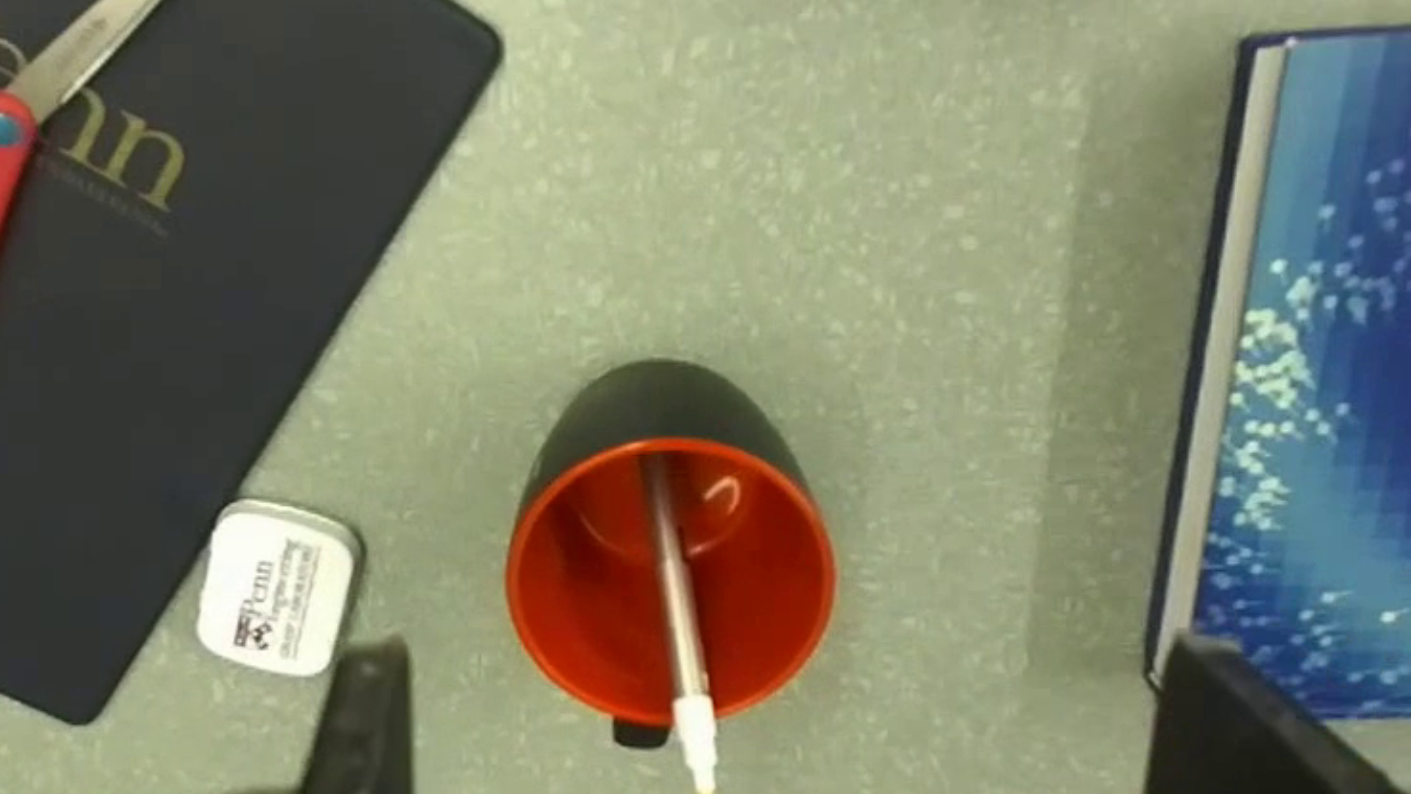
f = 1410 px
How far should the jaws open to grab the small white box? Report lengths in centimeters. About 5.0 cm
In this picture, how far from the camera is the small white box? Report lengths in centimeters. About 47.2 cm
